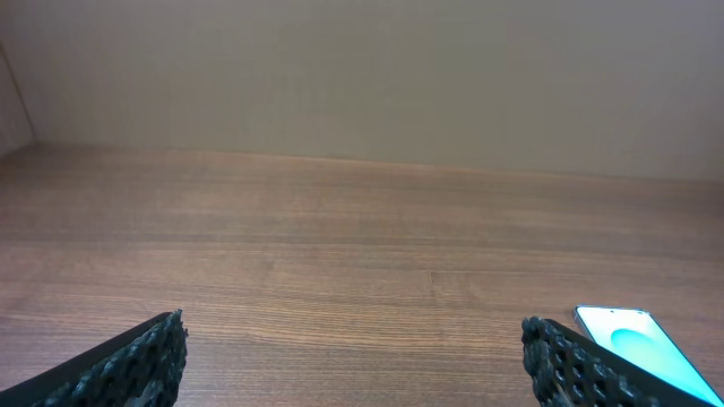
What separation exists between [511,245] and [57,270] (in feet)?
1.588

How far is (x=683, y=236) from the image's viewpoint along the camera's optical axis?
1.571ft

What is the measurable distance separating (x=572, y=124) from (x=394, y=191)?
324mm

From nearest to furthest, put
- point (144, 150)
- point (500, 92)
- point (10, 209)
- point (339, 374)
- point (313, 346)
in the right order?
point (339, 374)
point (313, 346)
point (10, 209)
point (500, 92)
point (144, 150)

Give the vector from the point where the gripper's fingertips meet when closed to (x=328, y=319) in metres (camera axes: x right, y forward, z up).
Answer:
(-0.029, 0.228, -0.067)

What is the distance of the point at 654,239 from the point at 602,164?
201 mm

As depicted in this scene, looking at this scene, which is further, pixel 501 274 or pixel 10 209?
pixel 10 209

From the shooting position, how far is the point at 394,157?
0.630 m

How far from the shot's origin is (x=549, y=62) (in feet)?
1.803

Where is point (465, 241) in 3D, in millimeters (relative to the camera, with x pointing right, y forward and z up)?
(123, 440, -44)

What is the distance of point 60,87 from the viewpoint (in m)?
0.579

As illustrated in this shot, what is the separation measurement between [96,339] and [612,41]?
718 mm

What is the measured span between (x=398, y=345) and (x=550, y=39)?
1.616 ft

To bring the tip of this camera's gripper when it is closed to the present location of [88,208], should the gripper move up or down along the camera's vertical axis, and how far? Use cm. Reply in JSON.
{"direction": "up", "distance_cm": 2.9}

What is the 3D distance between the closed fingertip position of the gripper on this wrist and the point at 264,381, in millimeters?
209

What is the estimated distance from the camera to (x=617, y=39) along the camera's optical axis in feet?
1.742

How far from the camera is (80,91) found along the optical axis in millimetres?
582

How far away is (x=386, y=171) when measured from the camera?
599mm

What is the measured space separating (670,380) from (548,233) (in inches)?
8.29

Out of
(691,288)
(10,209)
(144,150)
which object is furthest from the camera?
(144,150)

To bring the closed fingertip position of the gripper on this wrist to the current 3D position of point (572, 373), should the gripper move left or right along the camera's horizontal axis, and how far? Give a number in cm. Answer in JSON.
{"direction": "right", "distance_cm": 4.7}

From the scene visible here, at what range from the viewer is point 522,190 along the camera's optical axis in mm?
568

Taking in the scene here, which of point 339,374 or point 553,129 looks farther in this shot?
point 553,129

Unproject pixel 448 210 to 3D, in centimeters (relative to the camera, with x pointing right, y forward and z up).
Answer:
(11.7, 50.2, -0.9)

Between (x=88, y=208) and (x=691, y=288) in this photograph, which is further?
(x=88, y=208)

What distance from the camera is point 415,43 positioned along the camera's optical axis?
540mm

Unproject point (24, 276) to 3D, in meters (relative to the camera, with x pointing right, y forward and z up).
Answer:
(-0.321, 0.345, -0.068)
